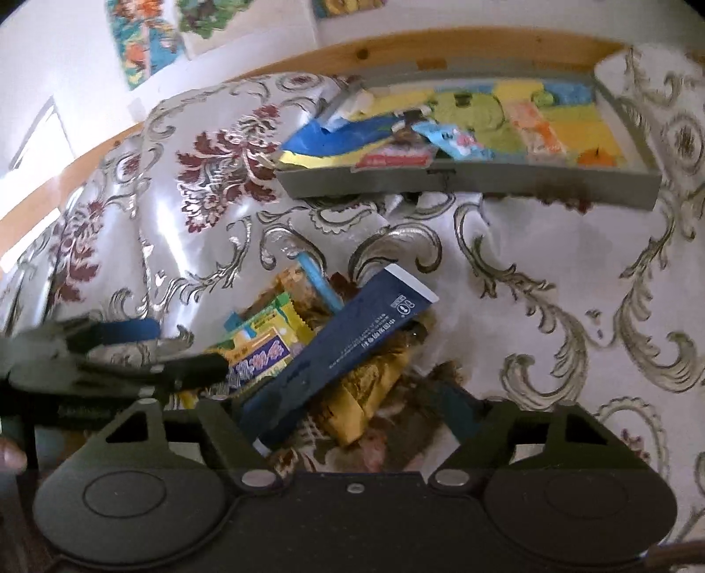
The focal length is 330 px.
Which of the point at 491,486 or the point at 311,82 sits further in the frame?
the point at 311,82

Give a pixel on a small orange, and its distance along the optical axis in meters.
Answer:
(597, 158), 0.182 meters

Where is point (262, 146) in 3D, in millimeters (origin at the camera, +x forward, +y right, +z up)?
(345, -111, 185)

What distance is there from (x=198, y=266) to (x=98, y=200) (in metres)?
0.22

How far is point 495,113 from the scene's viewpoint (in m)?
0.31

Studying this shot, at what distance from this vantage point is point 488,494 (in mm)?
48

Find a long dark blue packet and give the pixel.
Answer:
[353,344]

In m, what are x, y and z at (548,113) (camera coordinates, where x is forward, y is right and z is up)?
(0.286, 0.222, 0.221)

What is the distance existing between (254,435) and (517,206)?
23.6cm

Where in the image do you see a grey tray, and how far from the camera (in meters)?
[463, 183], 0.234 meters

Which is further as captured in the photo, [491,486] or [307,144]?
[307,144]

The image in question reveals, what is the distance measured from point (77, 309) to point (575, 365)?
43.6 cm

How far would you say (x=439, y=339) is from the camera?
0.21m

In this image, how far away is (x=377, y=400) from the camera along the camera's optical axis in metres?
0.19

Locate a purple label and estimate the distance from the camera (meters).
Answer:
(260, 348), 0.213 meters

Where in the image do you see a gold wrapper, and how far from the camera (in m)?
[366,397], 0.189 m

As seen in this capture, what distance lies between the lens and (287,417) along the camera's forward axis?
0.585 ft

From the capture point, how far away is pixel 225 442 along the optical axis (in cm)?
6.8

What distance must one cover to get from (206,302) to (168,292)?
0.04 meters

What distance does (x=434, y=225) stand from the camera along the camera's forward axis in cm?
21.6

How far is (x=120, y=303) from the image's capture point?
28.1 centimetres
